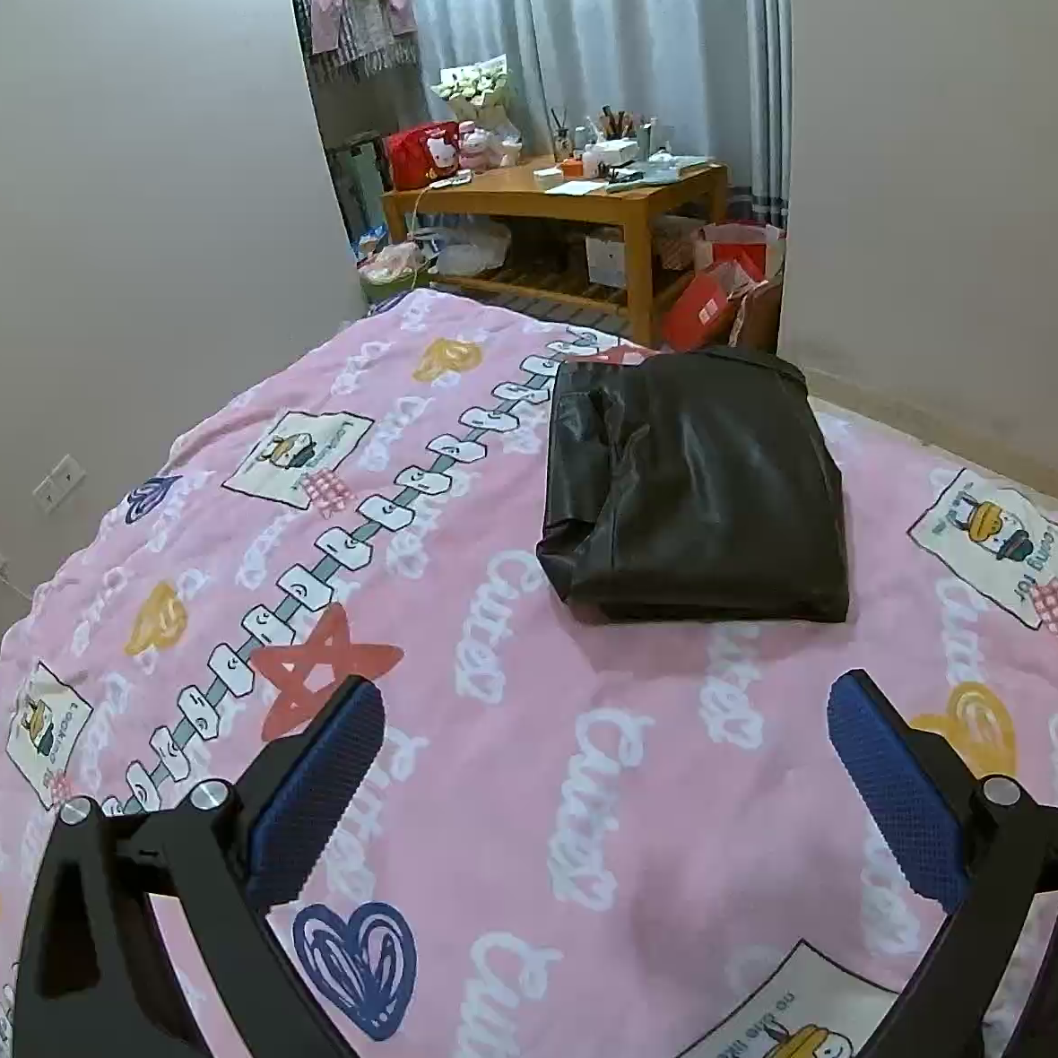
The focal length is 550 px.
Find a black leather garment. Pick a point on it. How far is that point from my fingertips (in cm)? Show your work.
Where the fingertips would meet: at (604, 668), depth ≈ 13.1 cm
Black leather garment: at (696, 488), depth ≈ 48.7 cm
Ahead = object depth − fingertip depth = 48.7 − 13.1 = 35.6 cm
Right of the fingertips ≈ 8.1 cm
Down from the fingertips ≈ -6.7 cm
Total distance = √(ahead² + right² + down²) = √(35.6² + 8.1² + (-6.7)²) = 37.1 cm
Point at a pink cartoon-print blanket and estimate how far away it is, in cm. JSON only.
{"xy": [637, 884], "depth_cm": 34.4}
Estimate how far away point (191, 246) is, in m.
1.153
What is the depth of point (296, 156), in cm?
129.1
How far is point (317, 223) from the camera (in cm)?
151.0
